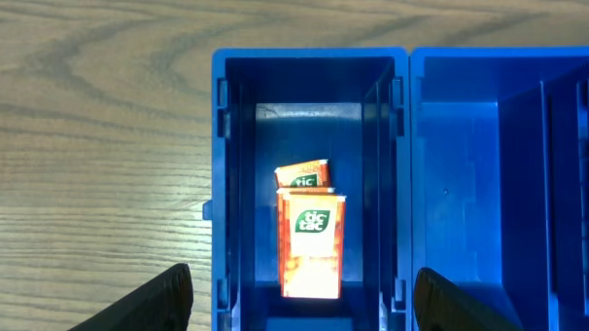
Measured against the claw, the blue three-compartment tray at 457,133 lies right.
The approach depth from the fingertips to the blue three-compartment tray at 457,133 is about 0.151 metres.
